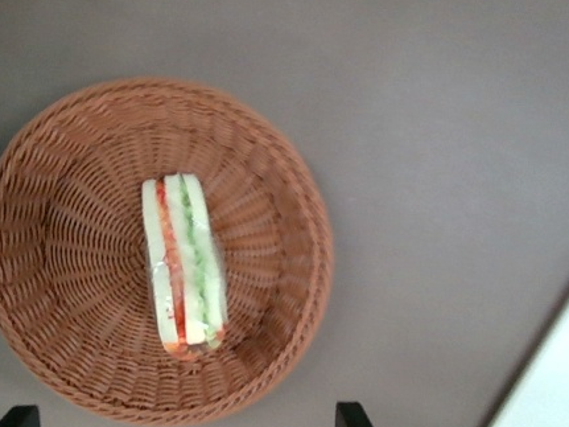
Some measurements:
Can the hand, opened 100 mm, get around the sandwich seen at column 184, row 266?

yes

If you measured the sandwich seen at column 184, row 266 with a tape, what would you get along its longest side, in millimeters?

146 mm

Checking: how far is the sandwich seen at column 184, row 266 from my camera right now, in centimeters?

39.6 cm

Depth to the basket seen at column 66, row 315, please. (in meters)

0.474 m

